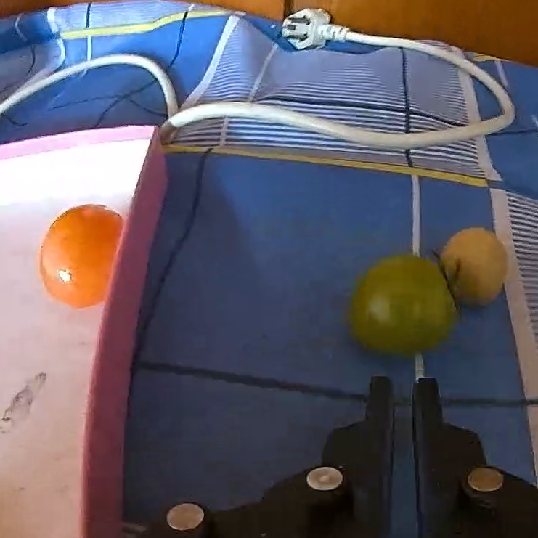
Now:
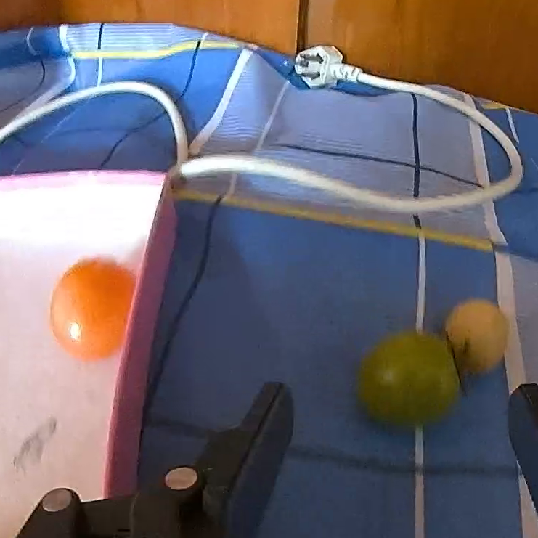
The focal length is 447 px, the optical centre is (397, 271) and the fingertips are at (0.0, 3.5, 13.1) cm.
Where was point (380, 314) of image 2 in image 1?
[372, 248]
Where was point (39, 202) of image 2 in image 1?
[30, 163]
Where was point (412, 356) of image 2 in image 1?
[403, 281]
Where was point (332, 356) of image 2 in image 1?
[324, 289]
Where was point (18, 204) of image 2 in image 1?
[9, 172]
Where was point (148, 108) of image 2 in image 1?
[138, 77]
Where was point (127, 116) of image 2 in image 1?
[117, 86]
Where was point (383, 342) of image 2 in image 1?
[372, 269]
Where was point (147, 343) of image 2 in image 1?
[137, 291]
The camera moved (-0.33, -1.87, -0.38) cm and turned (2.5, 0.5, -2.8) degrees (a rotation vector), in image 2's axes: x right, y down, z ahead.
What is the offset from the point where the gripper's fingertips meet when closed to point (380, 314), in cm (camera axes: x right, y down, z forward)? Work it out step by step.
In image 1: (372, 248)
Lens distortion: small
Without the rotation = (372, 248) rotated by (-2.5, -0.5, 2.8) degrees = (369, 266)
Disparity in y = 266 - 314 = -48 px
Pixels from centre = 266 - 271 = -5 px
Depth = (focal length * move down - pixels from centre * move ahead) / disparity = (447 * (-1.87) - (-5) * (-0.38)) / (-48) = (-835.89 - 1.9) / (-48) = -837.79 / (-48) = 17.5 cm
Right of the camera = (x - centre x) * depth / focal length = (380 - 397) * 17.5 / 447 = -0.7 cm
Down from the camera = (y - centre y) * depth / focal length = (314 - 271) * 17.5 / 447 = 1.7 cm
Offset = (right, down, depth) - fingertips = (-0.7, 1.7, 17.5) - (0.0, 3.5, 13.1) = (-0.7, -1.8, 4.4) cm
Between the fingers? no
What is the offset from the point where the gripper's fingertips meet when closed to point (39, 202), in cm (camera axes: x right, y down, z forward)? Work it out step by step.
In image 1: (30, 163)
Lens distortion: too large to triangulate
Estimated depth: about 15.3 cm
Right of the camera: about -16.3 cm
Down from the camera: about -3.2 cm
Offset = (right, down, depth) - fingertips = (-16.3, -3.2, 15.3) - (0.0, 3.5, 13.1) = (-16.3, -6.7, 2.2) cm
Between the fingers? no
